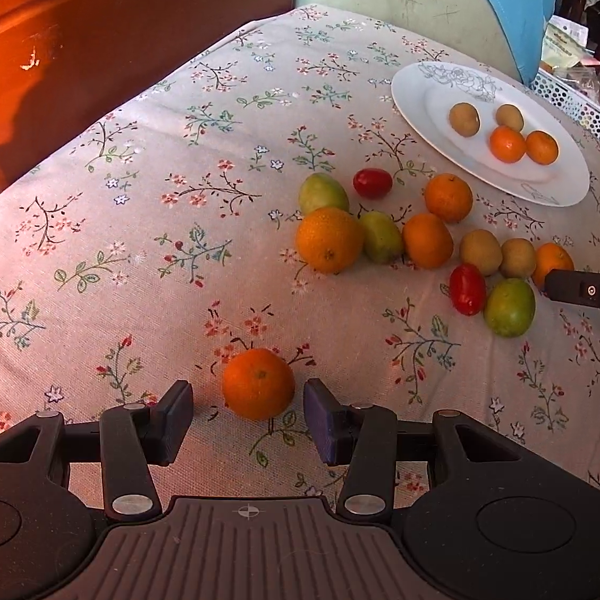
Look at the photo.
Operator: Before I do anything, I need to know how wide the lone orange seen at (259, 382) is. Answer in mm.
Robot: Looks like 30 millimetres.
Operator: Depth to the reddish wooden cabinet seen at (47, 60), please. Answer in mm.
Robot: It's about 222 millimetres away.
